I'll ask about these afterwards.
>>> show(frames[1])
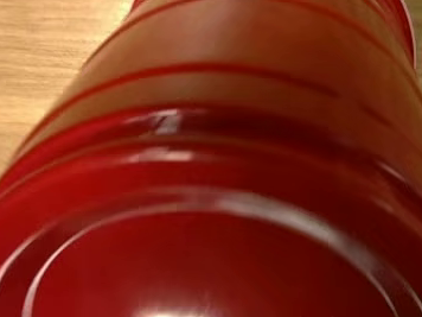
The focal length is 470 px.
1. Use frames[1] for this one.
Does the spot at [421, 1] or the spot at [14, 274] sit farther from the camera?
the spot at [421, 1]
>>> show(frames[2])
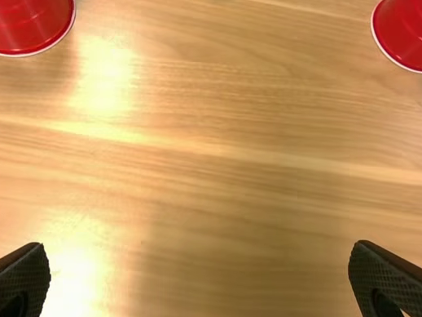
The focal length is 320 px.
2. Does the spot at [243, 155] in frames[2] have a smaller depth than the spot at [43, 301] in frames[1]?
no
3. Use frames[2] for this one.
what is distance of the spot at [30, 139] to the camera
approx. 24.6 cm
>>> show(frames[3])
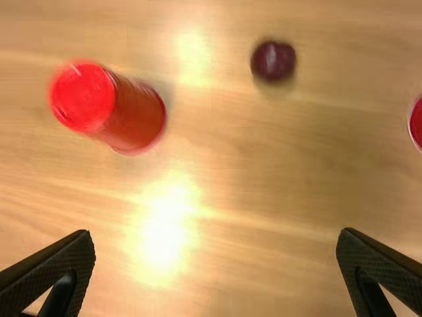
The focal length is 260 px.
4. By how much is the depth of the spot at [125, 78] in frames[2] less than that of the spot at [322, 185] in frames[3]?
4.2 cm
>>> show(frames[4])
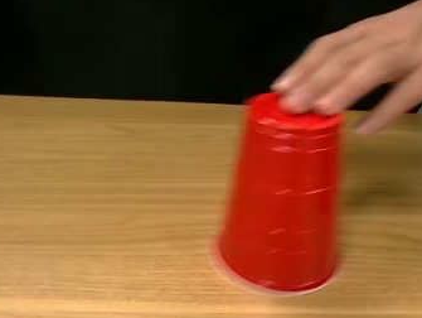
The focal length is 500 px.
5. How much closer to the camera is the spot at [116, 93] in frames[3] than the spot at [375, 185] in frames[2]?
6.4 cm
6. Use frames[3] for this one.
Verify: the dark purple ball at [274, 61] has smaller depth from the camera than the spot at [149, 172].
yes
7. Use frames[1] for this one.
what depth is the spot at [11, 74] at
approx. 16.4 cm
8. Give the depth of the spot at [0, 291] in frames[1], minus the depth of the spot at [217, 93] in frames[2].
-22.6 cm
